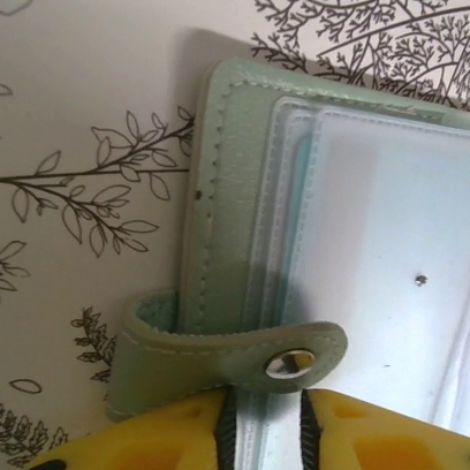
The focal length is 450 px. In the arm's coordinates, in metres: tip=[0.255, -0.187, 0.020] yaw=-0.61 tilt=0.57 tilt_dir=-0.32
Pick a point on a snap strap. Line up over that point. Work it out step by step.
Snap strap: pixel (290, 362)
Going straight down, the gripper lands at: (262, 403)
Error right in the image ~ 0.002 m
Error up in the image ~ 0.013 m
Image right, in the arm's axes = (cos(yaw), sin(yaw)) = (cos(-0.61), sin(-0.61)) = (0.820, -0.573)
Image up, in the arm's axes = (-sin(yaw), cos(yaw)) = (0.573, 0.820)
Move = error right * image right + error up * image up = 0.002 * (0.820, -0.573) + 0.013 * (0.573, 0.820) = (0.009, 0.010) m
Target = tip + move = (0.255, -0.187) + (0.009, 0.010) = (0.264, -0.177) m
Length of the move = sqrt(0.009**2 + 0.010**2) = 0.013 m
Lined up to begin with (within 0.02 m)? 0.013 < 0.02, so yes
